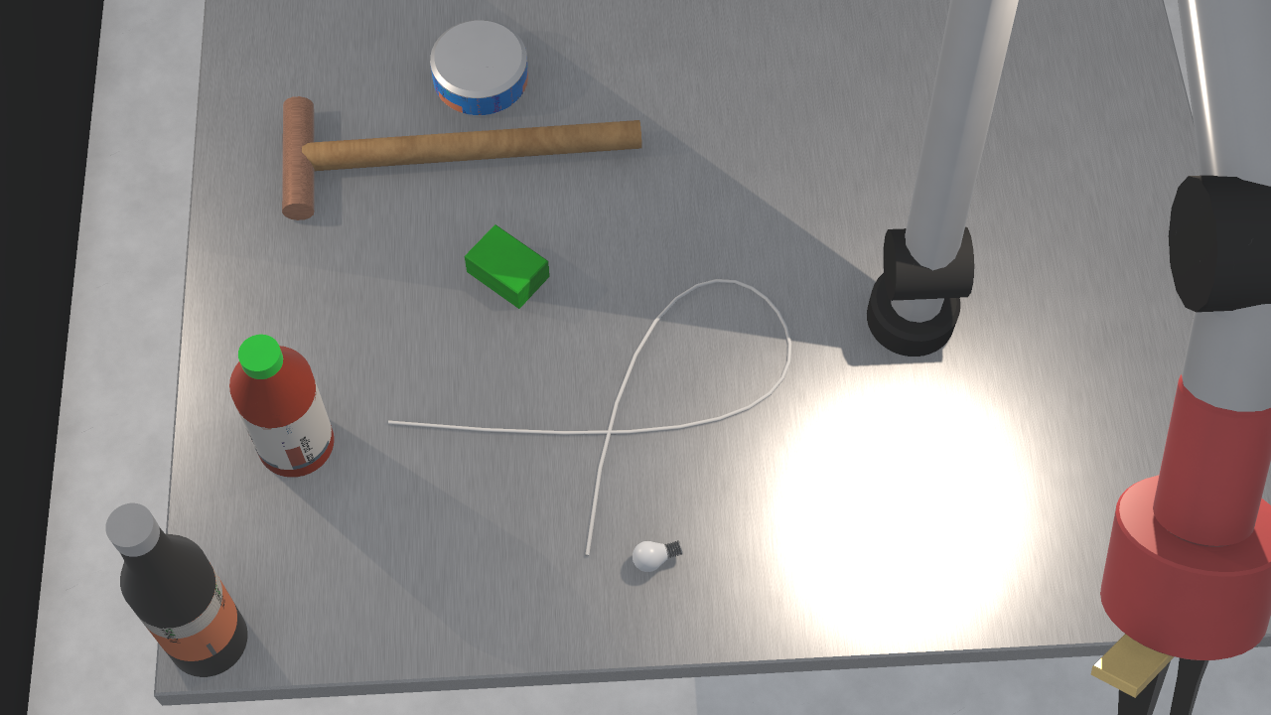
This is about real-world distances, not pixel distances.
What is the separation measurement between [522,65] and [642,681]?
0.80m

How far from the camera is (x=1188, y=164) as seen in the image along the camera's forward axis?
149.0 centimetres

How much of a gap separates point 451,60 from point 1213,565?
3.024 ft

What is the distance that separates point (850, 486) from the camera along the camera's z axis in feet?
4.42

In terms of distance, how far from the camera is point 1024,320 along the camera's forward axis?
4.651 ft

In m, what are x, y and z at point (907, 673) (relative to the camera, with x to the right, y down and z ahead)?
(0.314, 0.366, 1.972)

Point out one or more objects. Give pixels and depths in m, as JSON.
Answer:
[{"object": "block", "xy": [506, 266], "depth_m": 1.405}]

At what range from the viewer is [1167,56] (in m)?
1.54

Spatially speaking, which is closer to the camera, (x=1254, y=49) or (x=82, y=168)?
(x=1254, y=49)

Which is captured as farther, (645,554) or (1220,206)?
(645,554)

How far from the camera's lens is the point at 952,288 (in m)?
1.32

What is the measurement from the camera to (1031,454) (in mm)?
1362

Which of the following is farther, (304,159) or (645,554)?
(304,159)

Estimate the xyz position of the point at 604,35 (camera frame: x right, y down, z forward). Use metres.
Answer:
(-0.028, -0.293, 1.549)

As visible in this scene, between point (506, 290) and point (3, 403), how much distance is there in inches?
31.30

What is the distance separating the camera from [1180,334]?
1.41 meters

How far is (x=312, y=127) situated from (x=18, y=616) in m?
0.79

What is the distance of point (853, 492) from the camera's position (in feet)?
4.42
